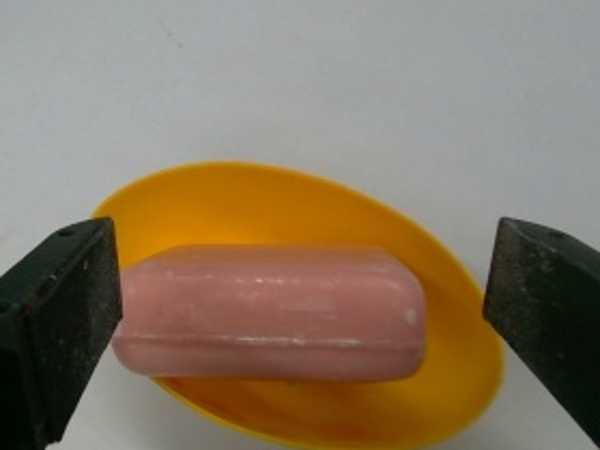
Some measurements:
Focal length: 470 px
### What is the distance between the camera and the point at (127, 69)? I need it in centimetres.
26.4

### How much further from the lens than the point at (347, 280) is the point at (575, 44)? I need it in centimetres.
12.9

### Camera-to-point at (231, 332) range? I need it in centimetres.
10.3

